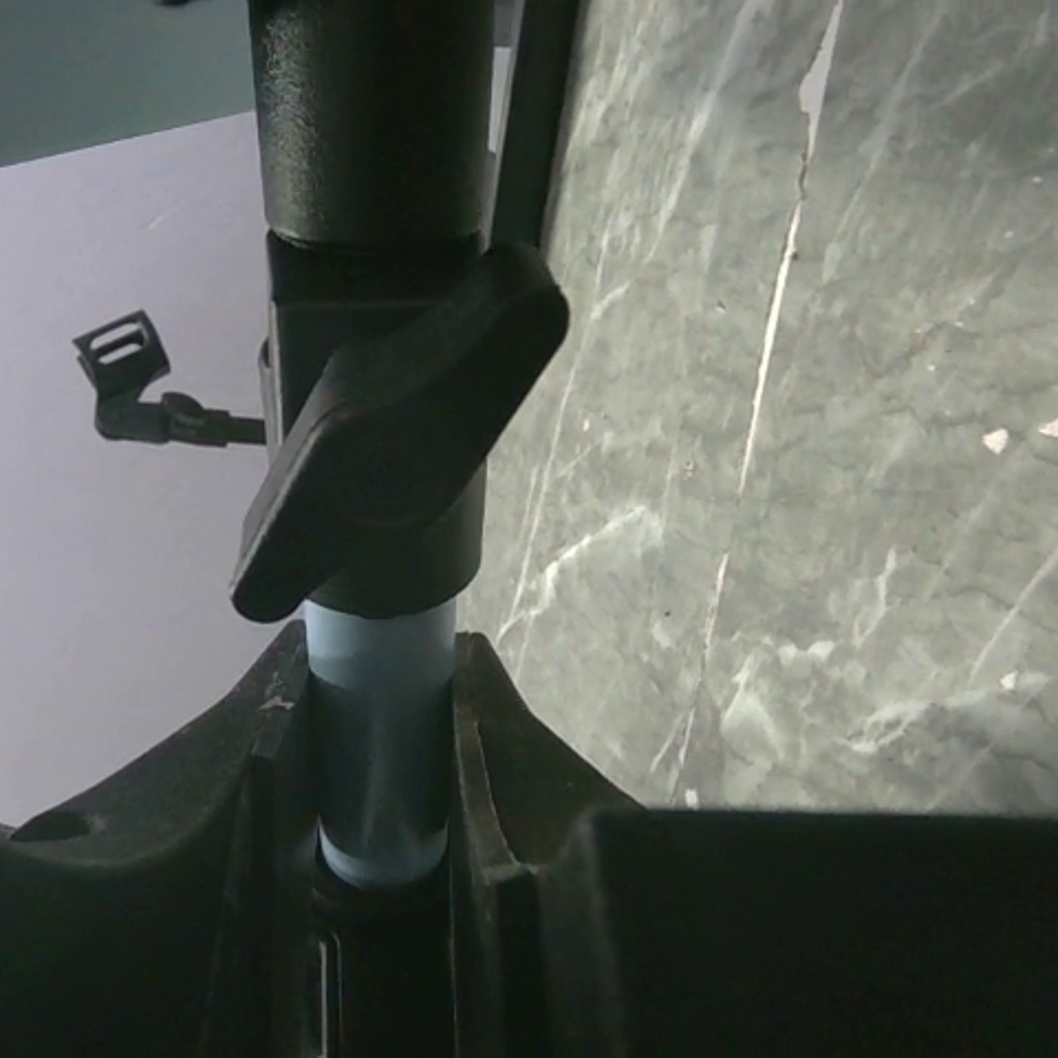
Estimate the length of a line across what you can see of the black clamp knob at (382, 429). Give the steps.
Physical span ≈ 1.8 cm
Endpoints: (315, 385), (466, 483)
Span in the image = √((466 − 315)² + (483 − 385)²) = 180 px
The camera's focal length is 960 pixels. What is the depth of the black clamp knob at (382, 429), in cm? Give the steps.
Distance = focal length × physical span / span in the image = 960 × 1.8 / 180 = 9.6 cm
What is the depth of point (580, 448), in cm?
31.6
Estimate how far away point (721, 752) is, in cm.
21.9
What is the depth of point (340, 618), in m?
0.112
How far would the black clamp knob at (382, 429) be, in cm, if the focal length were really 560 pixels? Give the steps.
Distance = focal length × physical span / span in the image = 560 × 1.8 / 180 = 5.6 cm
